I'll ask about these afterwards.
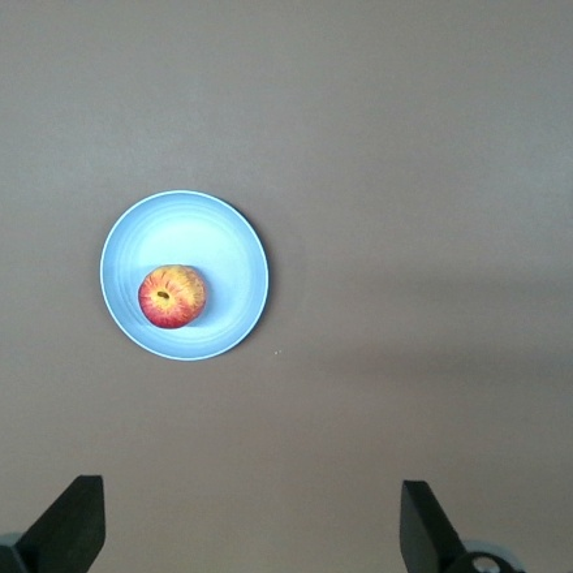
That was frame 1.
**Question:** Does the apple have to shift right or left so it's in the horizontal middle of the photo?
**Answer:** Right

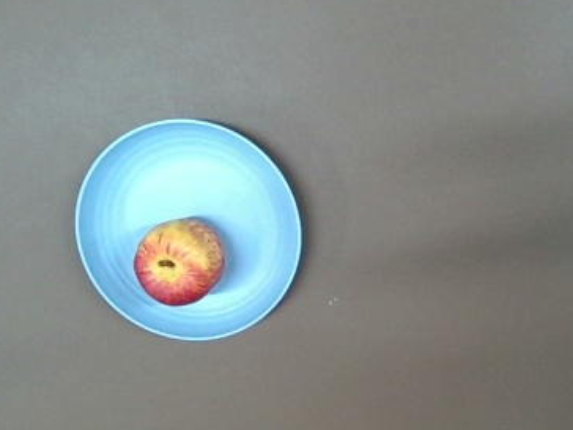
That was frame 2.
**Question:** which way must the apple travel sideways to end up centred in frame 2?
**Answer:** Right

